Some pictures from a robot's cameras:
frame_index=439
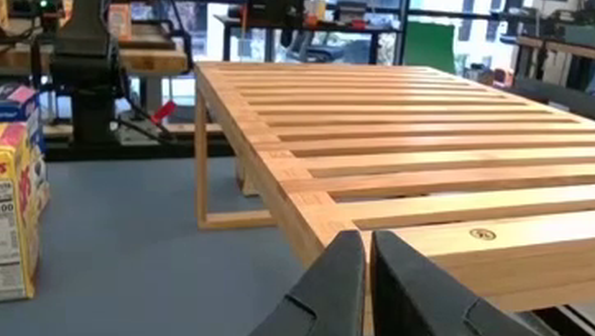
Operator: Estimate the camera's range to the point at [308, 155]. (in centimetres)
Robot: approximately 21.8 cm
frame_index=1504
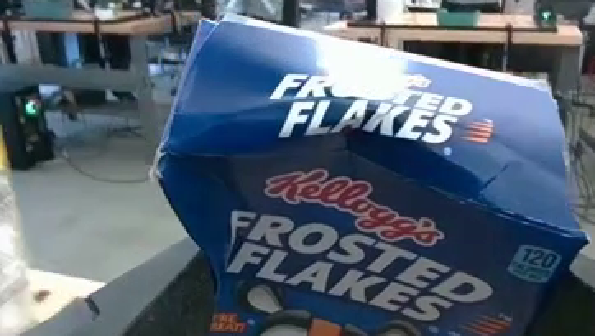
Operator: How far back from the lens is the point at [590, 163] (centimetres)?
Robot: approximately 286.4 cm
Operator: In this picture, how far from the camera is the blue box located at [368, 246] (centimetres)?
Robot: approximately 8.6 cm
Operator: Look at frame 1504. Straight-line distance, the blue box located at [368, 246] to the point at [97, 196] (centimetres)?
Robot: approximately 297.0 cm
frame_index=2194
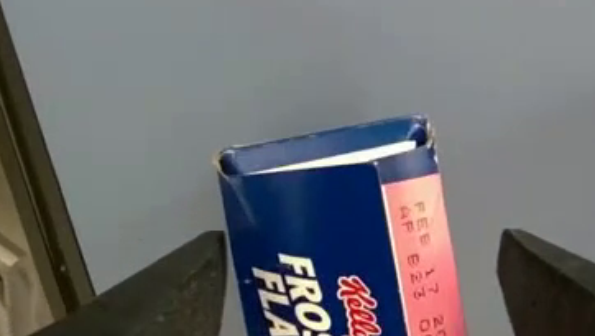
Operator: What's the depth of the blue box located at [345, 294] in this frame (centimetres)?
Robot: approximately 9.4 cm
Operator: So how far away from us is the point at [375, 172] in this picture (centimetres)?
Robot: approximately 9.2 cm
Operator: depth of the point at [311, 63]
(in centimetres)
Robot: approximately 22.2 cm
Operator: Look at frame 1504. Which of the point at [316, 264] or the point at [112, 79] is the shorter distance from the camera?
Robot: the point at [316, 264]
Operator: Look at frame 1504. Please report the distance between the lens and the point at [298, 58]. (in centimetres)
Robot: approximately 9.1 cm
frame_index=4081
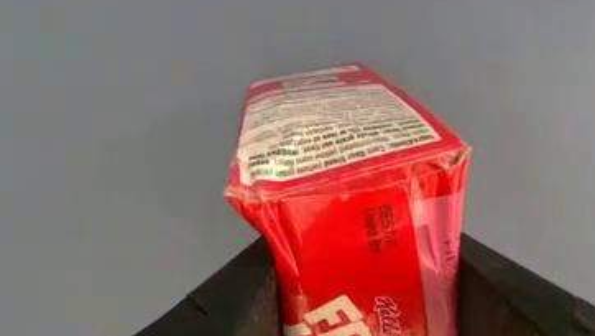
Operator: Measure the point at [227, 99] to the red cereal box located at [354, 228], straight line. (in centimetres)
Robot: approximately 15.5 cm
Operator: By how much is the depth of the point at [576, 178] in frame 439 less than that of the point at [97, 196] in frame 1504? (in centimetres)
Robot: 266.0 cm
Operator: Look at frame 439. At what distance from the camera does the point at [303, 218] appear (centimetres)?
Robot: approximately 15.8 cm
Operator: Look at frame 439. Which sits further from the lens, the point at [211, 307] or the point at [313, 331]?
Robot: the point at [211, 307]
